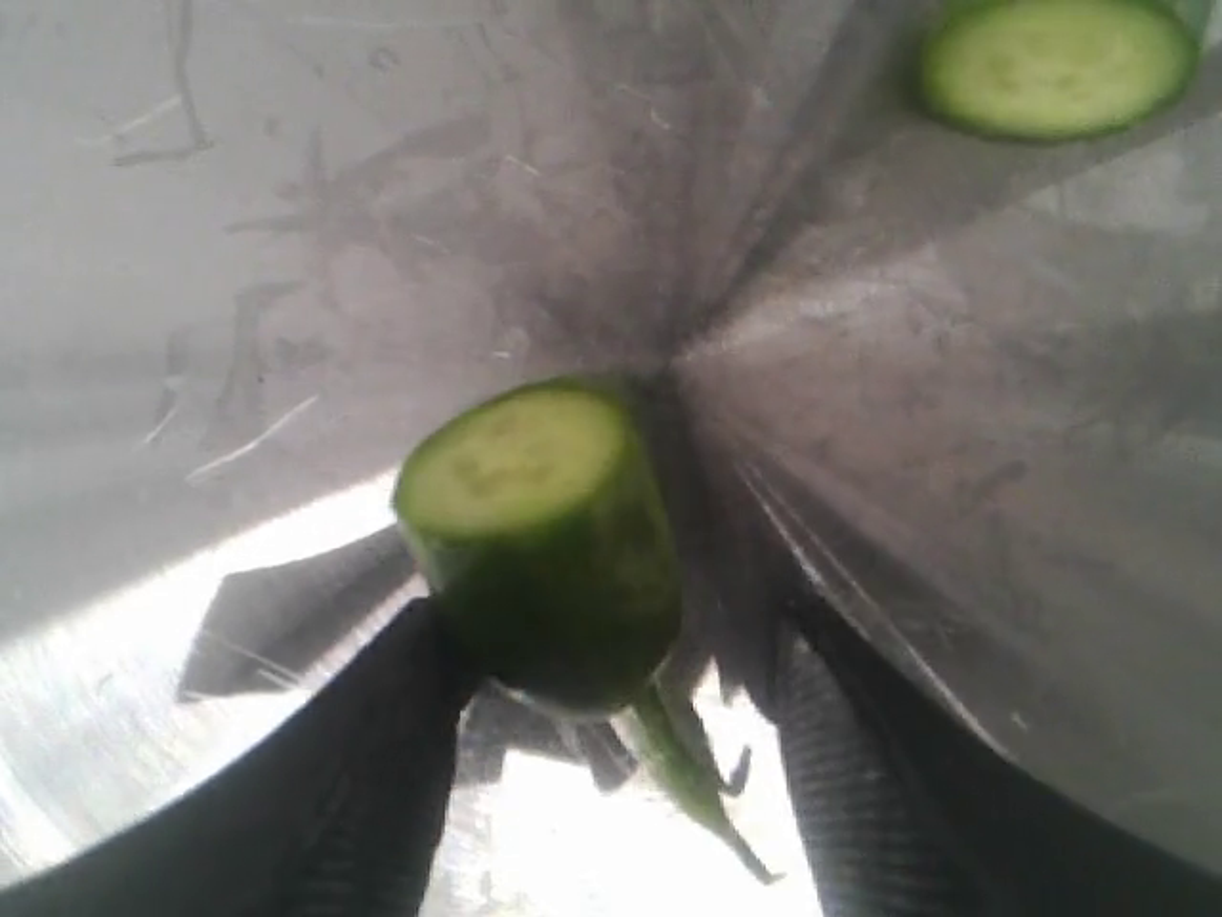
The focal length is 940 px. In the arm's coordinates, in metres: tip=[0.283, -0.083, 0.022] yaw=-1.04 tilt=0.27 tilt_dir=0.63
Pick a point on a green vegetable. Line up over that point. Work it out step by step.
Green vegetable: pixel (545, 553)
Spot straight below the gripper: (620, 666)
Gap right in the image ≈ -0.008 m
Gap up in the image ≈ 0.021 m
Image right, in the arm's axes = (cos(yaw), sin(yaw)) = (cos(-1.04), sin(-1.04)) = (0.506, -0.862)
Image up, in the arm's axes = (-sin(yaw), cos(yaw)) = (0.862, 0.506)
Move = gap right · image right + gap up · image up = -0.008 · (0.506, -0.862) + 0.021 · (0.862, 0.506) = (0.014, 0.018) m
Goal = tip + move = (0.283, -0.083) + (0.014, 0.018) = (0.297, -0.065) m
Length of the move = √(0.014² + 0.018²) = 0.023 m
Lined up before the move (within 0.02 m)? 0.023 ≥ 0.02, so no
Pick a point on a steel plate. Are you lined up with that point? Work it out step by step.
Steel plate: pixel (285, 230)
Spot straight below the gripper: (620, 666)
Gap right in the image ≈ -0.043 m
Gap up in the image ≈ 0.055 m
Image right, in the arm's axes = (cos(yaw), sin(yaw)) = (cos(-1.04), sin(-1.04)) = (0.506, -0.862)
Image up, in the arm's axes = (-sin(yaw), cos(yaw)) = (0.862, 0.506)
Move = gap right · image right + gap up · image up = -0.043 · (0.506, -0.862) + 0.055 · (0.862, 0.506) = (0.026, 0.065) m
Goal = tip + move = (0.283, -0.083) + (0.026, 0.065) = (0.309, -0.018) m
Length of the move = √(0.026² + 0.065²) = 0.070 m
Lined up (within 0.02 m)? 0.070 ≥ 0.02, so no
